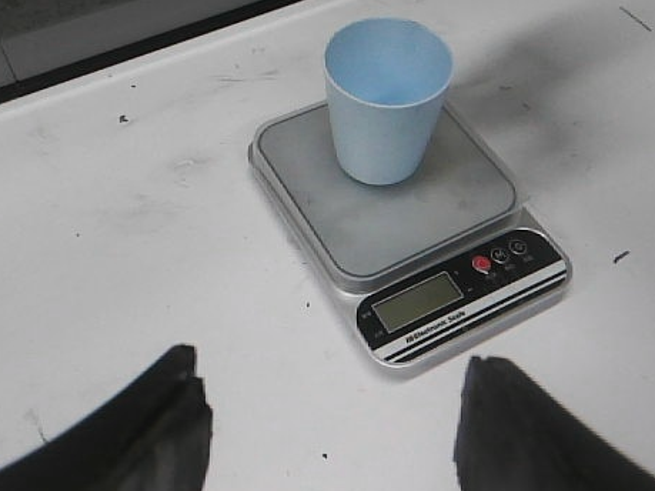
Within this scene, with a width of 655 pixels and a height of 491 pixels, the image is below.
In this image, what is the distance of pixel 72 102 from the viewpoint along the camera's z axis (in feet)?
1.790

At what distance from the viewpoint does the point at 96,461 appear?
8.2 cm

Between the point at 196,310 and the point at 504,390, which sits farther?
the point at 196,310

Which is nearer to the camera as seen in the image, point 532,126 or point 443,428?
point 443,428

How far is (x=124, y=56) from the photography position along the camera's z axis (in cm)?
57.5

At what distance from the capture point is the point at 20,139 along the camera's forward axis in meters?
0.523

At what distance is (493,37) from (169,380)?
21.85 inches

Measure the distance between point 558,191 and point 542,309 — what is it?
0.334ft

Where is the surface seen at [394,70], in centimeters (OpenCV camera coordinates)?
(4.2, -10.9, 43.4)

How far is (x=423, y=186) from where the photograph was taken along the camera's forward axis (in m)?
0.452

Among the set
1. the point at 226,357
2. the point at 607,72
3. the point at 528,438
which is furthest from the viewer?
the point at 607,72

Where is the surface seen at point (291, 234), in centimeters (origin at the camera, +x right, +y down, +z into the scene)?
(-2.4, -0.7, 47.5)

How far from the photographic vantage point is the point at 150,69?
56.8cm

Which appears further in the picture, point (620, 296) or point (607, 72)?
point (607, 72)

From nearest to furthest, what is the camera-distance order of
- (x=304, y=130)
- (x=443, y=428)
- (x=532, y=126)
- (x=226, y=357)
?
(x=443, y=428)
(x=226, y=357)
(x=304, y=130)
(x=532, y=126)

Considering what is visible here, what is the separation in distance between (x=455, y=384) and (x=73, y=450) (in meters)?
0.348

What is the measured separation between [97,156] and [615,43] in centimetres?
43.4

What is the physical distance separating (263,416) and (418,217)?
0.502ft

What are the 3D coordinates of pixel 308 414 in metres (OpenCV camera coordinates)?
(-0.011, 0.097, 0.402)

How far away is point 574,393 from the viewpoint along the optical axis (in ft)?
1.344

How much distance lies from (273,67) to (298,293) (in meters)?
0.215

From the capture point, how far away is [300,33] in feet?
1.954

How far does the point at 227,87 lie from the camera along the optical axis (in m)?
0.557
